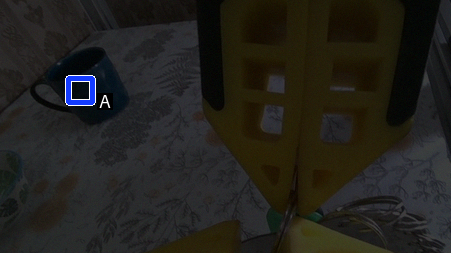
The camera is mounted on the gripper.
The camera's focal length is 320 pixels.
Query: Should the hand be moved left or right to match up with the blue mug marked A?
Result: Left.
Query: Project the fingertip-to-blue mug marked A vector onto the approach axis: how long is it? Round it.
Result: Approx. 0.33 metres.
